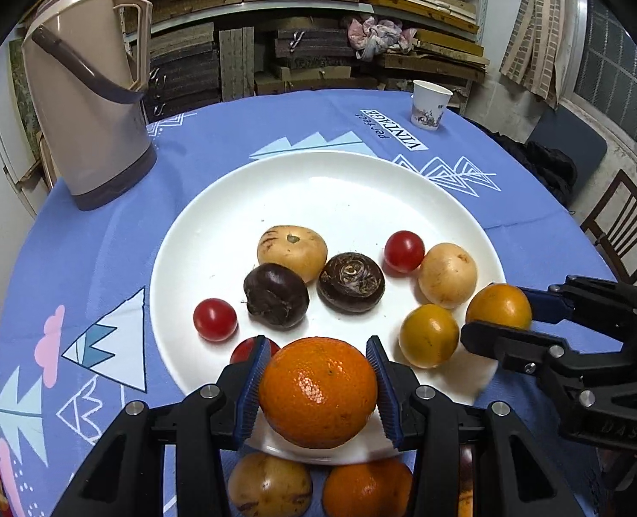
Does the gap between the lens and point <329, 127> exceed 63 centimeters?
no
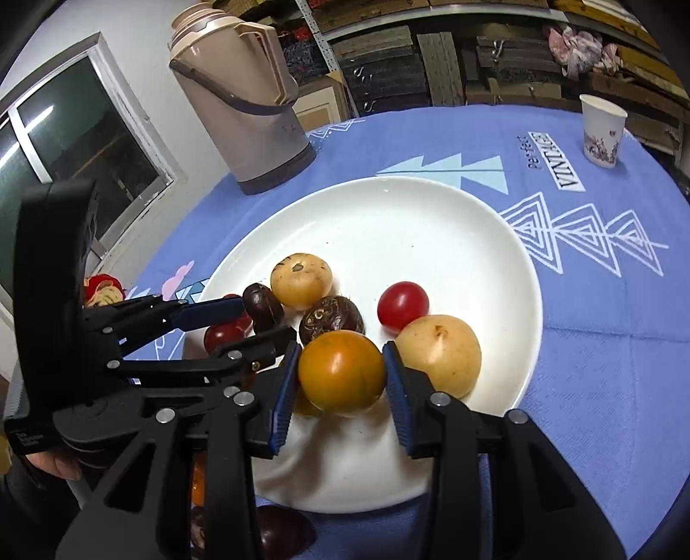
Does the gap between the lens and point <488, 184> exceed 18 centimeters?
yes
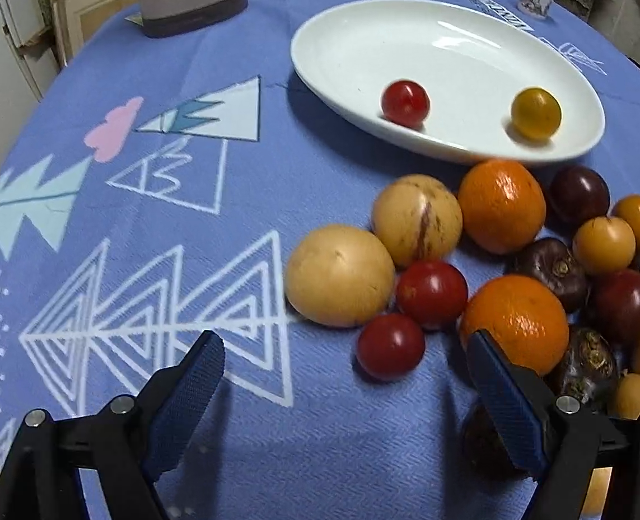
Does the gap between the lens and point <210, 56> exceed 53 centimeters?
no
